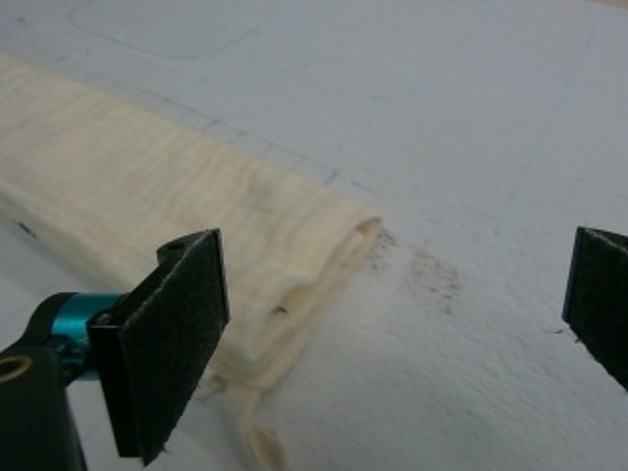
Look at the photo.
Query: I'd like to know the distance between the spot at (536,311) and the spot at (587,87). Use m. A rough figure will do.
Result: 0.16 meters
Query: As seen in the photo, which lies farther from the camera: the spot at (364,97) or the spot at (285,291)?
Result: The spot at (364,97)
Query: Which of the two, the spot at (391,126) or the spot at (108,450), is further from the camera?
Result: The spot at (391,126)
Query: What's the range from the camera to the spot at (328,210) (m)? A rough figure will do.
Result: 0.15 meters
